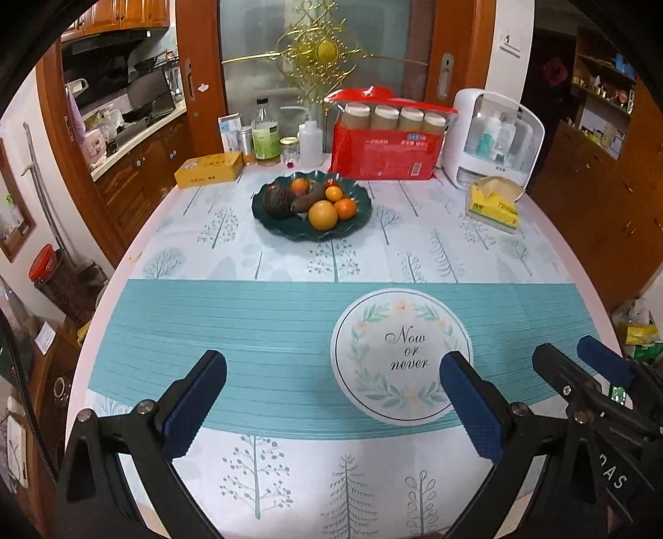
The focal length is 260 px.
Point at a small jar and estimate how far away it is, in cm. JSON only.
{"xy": [385, 117], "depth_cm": 45.4}
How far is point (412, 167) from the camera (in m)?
0.57
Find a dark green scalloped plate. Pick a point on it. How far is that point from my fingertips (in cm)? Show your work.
Where the fingertips would meet: at (329, 347), depth ≈ 13.1 cm
Dark green scalloped plate: at (295, 227), depth ≈ 45.9 cm
Ahead = object depth - fingertip depth = 45.9 - 13.1 = 32.8 cm
Right of the fingertips ≈ -6.3 cm
Down from the fingertips ≈ -13.3 cm
Straight-line distance = √(ahead² + right² + down²) = √(32.8² + (-6.3)² + (-13.3)²) = 36.0 cm
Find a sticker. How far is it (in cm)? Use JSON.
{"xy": [390, 341], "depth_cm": 32.5}
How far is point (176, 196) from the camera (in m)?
0.55
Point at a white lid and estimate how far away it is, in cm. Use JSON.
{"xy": [355, 109], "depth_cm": 44.0}
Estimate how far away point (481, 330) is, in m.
0.33
